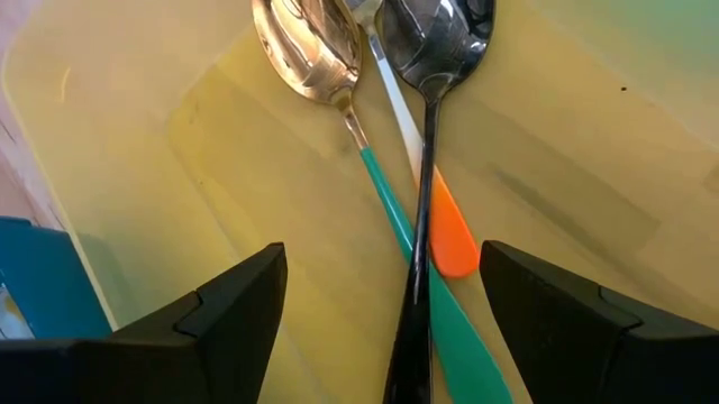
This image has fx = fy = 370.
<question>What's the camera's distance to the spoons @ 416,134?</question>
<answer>The camera is 6in from the spoons @ 416,134.</answer>
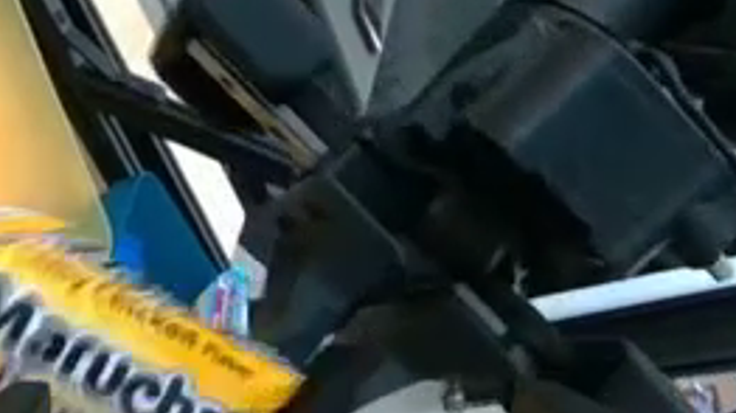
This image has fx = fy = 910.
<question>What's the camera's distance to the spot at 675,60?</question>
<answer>The camera is 11in from the spot at 675,60.</answer>
